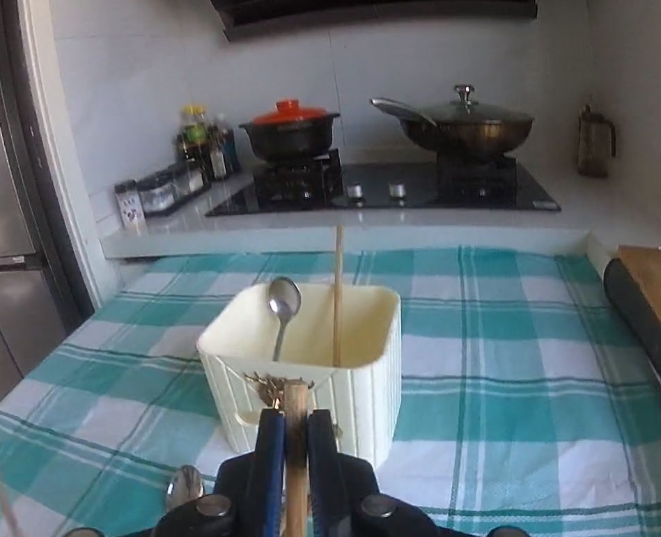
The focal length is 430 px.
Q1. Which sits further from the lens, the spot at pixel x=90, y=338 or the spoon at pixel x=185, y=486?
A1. spot at pixel x=90, y=338

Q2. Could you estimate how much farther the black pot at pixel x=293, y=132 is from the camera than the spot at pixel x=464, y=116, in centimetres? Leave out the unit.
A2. 13.9

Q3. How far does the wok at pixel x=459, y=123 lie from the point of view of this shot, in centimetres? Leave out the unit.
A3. 80.7

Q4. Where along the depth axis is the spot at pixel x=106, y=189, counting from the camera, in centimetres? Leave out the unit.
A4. 93.1

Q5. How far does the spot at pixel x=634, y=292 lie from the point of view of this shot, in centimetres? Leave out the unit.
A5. 46.5

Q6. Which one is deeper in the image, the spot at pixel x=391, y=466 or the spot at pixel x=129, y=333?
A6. spot at pixel x=129, y=333

